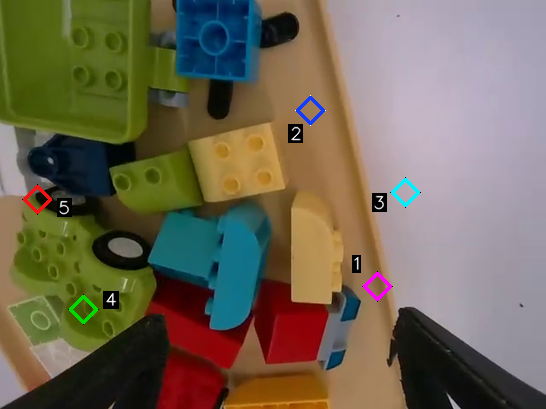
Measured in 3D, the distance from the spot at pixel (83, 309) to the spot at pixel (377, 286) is 16 cm.
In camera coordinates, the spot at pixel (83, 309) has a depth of 17 cm.
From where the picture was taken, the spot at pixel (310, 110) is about 16 cm away.
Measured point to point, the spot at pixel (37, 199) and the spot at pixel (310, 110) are 15 cm apart.
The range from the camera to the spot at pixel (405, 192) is 17 cm.
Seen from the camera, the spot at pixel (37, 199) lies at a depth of 17 cm.
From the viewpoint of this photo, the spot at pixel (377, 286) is 19 cm away.
